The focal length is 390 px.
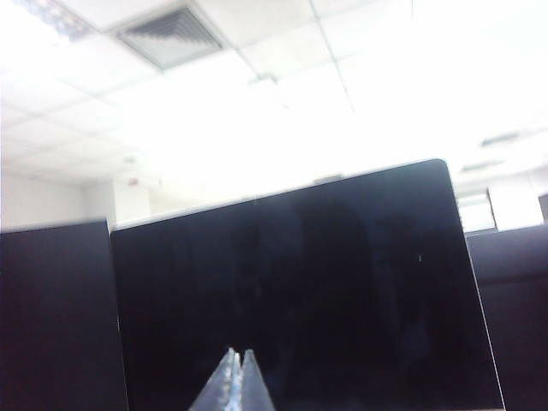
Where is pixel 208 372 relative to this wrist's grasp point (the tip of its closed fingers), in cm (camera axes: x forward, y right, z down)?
(59.7, -11.6, 26.0)

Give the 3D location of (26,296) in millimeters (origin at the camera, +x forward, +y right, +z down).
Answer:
(728, -470, 172)

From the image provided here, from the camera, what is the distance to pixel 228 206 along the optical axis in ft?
2.355

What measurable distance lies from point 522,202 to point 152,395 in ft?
17.843

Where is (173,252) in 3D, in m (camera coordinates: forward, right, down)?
(0.744, -0.201, 0.091)

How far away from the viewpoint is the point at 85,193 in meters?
3.974

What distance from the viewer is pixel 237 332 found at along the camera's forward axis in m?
0.683

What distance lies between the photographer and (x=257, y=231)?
27.29 inches

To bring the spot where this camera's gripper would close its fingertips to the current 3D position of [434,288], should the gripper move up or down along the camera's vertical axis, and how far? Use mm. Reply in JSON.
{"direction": "down", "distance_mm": 91}

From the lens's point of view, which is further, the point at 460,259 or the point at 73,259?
the point at 73,259

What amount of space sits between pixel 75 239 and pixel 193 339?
308 mm

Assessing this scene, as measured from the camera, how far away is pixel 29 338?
717mm

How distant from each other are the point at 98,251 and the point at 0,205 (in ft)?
10.193

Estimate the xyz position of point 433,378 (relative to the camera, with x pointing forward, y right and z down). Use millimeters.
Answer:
(578, 229, 258)

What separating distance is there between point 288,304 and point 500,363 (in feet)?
1.626

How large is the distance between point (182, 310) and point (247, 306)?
131 millimetres

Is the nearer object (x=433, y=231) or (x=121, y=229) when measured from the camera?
(x=433, y=231)

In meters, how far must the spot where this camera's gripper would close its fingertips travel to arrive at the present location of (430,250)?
0.560

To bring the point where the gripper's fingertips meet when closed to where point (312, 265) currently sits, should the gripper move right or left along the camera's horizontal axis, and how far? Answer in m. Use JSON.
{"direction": "right", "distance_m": 0.066}

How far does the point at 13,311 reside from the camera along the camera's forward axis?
28.28 inches

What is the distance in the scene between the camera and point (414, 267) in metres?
0.604

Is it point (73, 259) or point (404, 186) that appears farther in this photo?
point (73, 259)

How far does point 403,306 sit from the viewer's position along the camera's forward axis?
60.2cm

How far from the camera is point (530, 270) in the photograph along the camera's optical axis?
2.653 feet

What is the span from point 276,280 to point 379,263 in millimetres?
177
